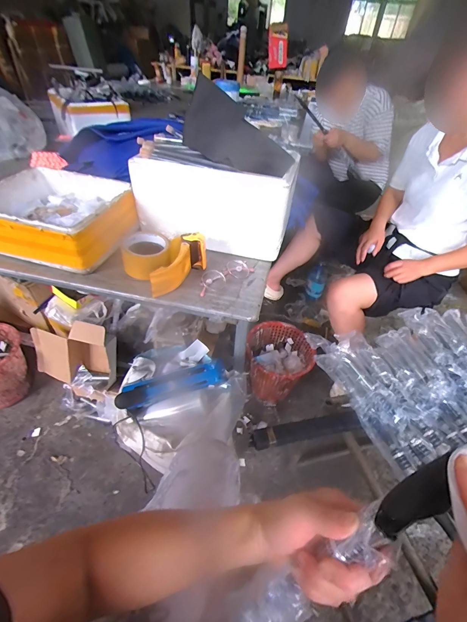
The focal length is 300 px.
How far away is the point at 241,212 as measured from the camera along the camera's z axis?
2.135 feet

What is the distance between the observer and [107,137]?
0.797m

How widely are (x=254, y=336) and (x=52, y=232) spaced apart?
0.890 meters

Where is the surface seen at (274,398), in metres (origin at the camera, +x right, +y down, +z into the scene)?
(0.175, 0.374, 1.282)

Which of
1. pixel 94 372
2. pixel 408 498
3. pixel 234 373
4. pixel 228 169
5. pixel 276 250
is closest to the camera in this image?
pixel 408 498

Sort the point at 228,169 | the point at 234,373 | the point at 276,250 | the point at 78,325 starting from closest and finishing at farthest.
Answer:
the point at 228,169 < the point at 276,250 < the point at 234,373 < the point at 78,325

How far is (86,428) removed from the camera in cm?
117.5

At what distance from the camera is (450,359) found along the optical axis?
0.763 m

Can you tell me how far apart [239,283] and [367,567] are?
468mm

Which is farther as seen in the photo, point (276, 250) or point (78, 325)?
point (78, 325)

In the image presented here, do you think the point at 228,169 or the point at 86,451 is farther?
the point at 86,451

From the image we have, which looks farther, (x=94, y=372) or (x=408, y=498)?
(x=94, y=372)

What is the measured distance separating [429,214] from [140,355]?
1.038 metres

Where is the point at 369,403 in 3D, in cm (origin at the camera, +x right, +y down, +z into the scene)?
(32.3, 22.1, 71.4)

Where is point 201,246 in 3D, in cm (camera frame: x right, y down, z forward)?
(-6.5, -13.4, 61.9)

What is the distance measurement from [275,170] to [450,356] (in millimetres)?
639

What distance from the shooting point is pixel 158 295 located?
0.572 m

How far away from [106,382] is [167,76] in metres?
2.360

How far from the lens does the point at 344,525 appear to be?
24.3 centimetres

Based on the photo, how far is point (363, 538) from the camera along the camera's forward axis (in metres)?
0.233

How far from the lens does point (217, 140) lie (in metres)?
0.629

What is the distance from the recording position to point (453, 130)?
901 mm

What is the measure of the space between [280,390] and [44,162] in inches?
44.49
